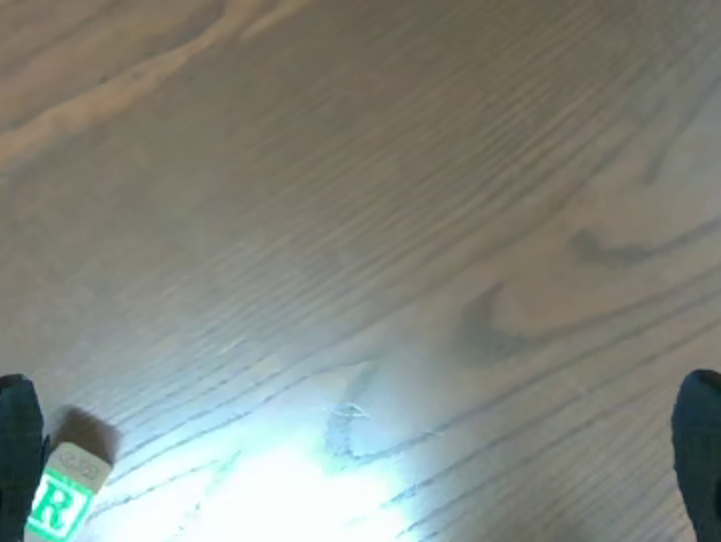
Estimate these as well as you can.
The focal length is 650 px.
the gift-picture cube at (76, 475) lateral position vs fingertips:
13.0 cm left.
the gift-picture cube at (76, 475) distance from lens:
30.8 cm.
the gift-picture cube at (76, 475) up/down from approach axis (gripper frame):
18.2 cm down.
